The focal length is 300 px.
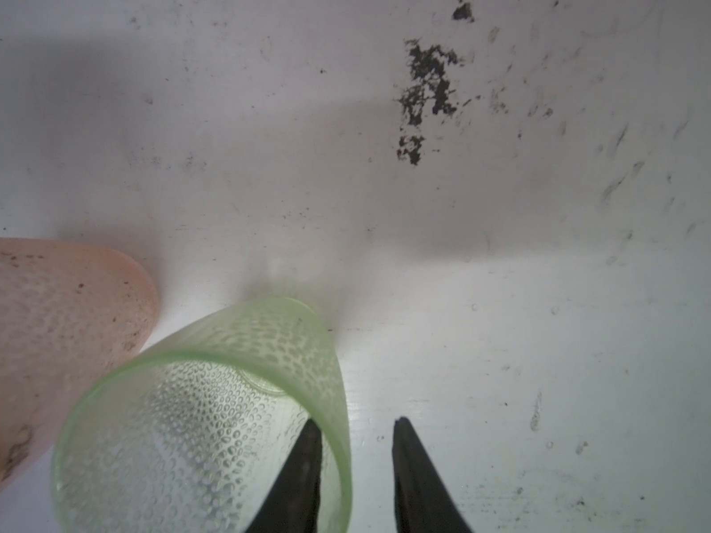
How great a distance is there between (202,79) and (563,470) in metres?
0.259

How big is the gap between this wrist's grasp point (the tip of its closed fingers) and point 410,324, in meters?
0.065

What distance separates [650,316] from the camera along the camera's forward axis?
150mm

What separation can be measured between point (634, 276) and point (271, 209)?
0.179 meters

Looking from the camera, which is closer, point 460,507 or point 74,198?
point 74,198

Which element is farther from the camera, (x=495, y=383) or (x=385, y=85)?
(x=495, y=383)

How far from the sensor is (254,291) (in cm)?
14.6

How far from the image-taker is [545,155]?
13.5 centimetres

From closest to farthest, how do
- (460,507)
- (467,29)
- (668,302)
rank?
(467,29)
(668,302)
(460,507)

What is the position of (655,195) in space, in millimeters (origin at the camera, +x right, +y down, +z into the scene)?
(141, -31, 139)

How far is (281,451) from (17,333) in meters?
0.092

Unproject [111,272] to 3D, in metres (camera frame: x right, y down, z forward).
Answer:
(-0.098, 0.002, 0.120)

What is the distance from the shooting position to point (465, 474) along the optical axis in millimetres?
167

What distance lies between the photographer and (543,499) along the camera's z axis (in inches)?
6.70

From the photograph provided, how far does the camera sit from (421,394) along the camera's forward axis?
0.157 metres

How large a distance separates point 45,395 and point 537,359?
193 millimetres

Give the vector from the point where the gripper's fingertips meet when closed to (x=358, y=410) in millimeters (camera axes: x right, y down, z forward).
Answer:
(1, 21, 63)

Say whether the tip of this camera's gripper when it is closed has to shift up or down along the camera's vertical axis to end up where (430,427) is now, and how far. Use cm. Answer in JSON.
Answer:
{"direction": "down", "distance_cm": 3.0}

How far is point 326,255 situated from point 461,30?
0.353 ft

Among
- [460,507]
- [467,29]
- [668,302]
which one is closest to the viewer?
[467,29]

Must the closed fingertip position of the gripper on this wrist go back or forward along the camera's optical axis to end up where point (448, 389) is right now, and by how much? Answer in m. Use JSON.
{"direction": "forward", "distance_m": 0.061}

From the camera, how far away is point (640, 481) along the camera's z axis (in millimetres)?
168

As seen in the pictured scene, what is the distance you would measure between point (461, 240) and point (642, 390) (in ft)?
0.413

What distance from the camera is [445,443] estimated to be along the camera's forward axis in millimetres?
163

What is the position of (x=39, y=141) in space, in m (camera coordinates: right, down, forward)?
(-0.141, -0.052, 0.133)

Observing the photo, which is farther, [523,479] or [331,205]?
[523,479]

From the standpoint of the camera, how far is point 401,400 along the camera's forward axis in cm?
15.8
